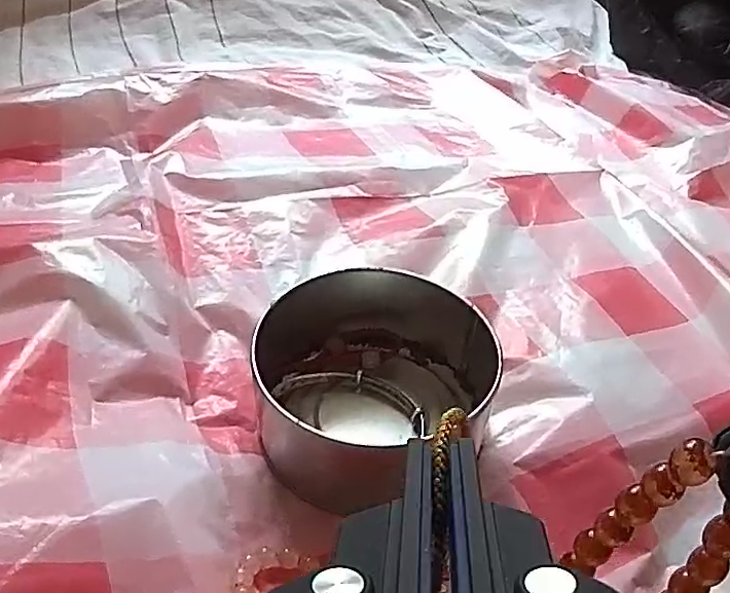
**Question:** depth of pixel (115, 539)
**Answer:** 18.4 cm

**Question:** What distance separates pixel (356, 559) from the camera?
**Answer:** 8.8 cm

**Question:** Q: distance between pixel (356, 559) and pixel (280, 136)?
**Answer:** 40.6 cm

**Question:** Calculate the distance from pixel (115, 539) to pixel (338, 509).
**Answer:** 8.9 cm

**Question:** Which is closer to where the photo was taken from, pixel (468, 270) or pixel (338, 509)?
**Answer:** Pixel (338, 509)

